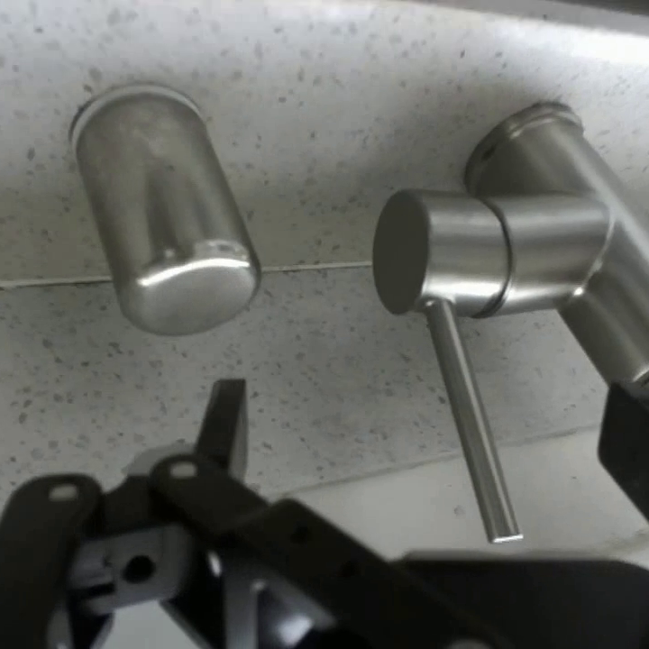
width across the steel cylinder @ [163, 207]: 3.9 cm
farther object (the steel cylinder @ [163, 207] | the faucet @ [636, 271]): the faucet
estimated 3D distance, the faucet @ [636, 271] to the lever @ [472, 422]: 8.7 cm
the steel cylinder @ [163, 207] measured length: 7.8 cm
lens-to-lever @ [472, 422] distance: 20.2 cm
